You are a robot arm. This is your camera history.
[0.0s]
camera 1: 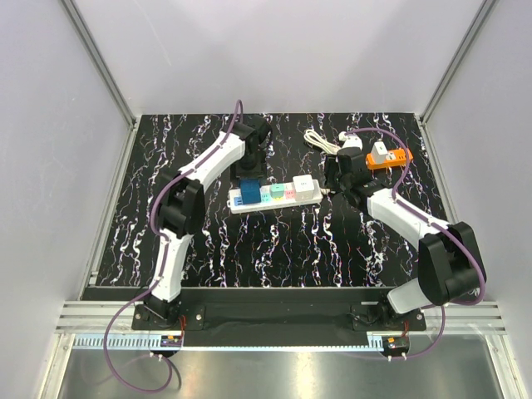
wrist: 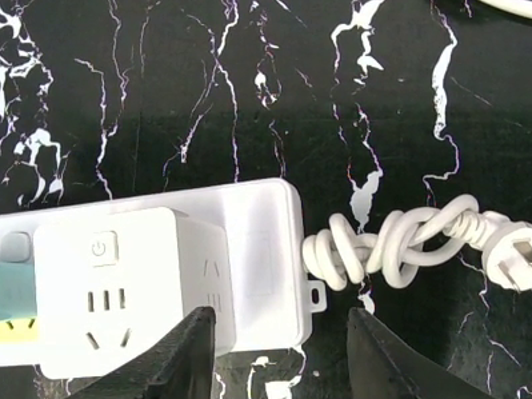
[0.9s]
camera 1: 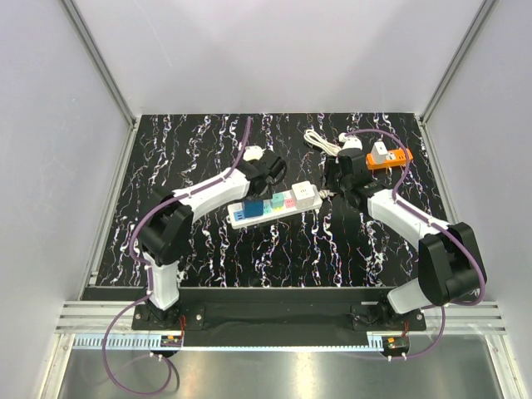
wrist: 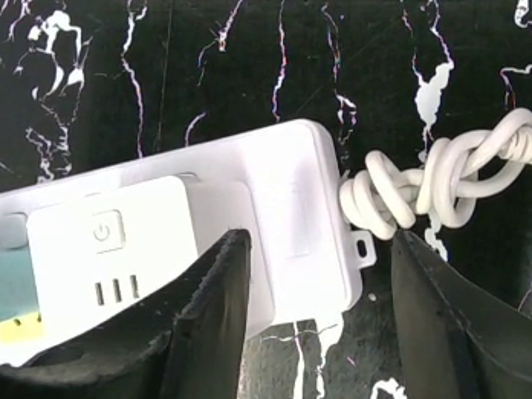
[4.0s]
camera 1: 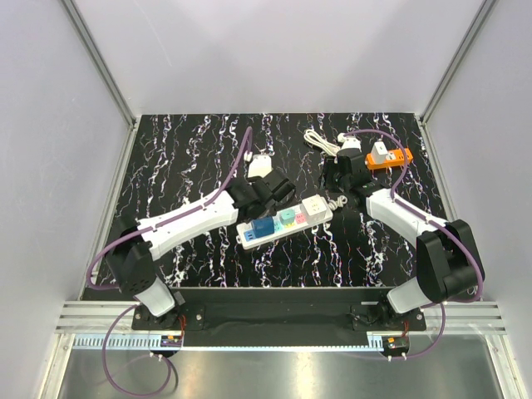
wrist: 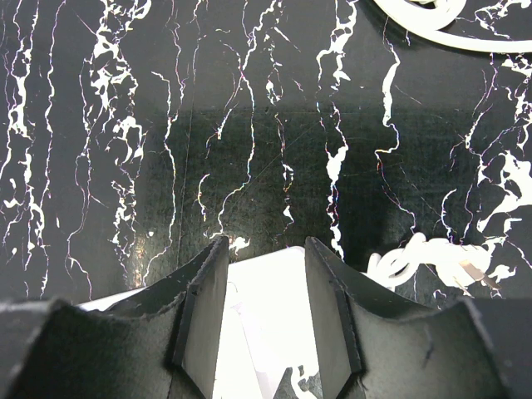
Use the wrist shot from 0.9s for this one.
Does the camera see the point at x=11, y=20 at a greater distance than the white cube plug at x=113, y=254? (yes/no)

Yes.

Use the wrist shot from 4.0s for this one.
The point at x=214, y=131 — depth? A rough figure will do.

Roughly 0.28 m from the viewpoint.

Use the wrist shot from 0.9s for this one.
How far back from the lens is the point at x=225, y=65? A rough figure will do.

That's 0.28 m.

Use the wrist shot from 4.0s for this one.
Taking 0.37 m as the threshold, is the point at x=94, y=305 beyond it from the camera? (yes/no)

No.

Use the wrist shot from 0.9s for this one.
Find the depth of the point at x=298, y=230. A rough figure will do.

It's about 0.22 m away.

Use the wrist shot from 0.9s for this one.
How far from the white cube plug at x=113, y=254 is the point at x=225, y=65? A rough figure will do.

I get 0.12 m.

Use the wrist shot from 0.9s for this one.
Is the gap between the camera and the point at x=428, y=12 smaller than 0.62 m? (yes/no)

Yes.

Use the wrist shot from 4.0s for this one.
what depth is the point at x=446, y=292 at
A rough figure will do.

I'd estimate 0.23 m.

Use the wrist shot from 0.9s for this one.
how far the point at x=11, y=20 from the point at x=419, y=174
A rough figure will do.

Estimated: 0.23 m.

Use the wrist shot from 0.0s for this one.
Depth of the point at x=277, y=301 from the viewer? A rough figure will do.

Maybe 0.23 m.

